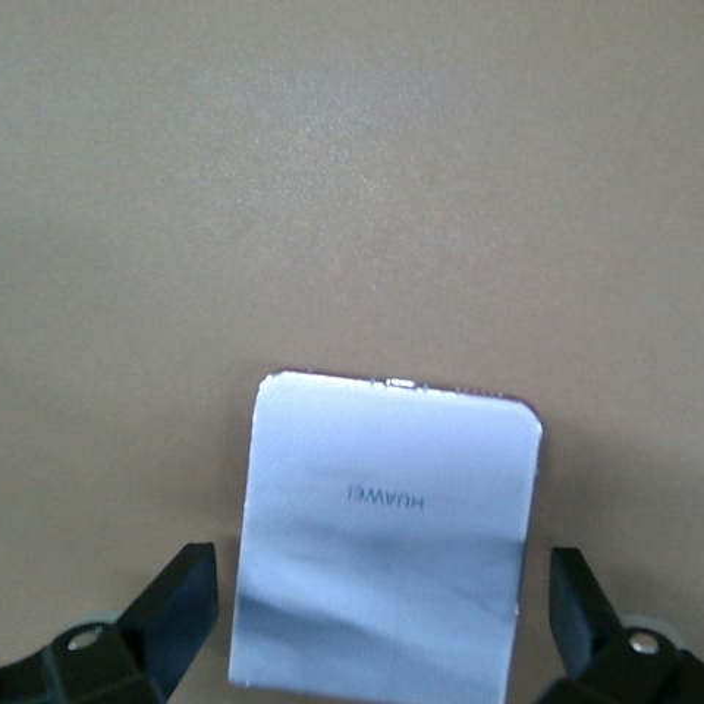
Straight-line range from the fingertips to the phone at pixel (x=386, y=528): 2.7cm.
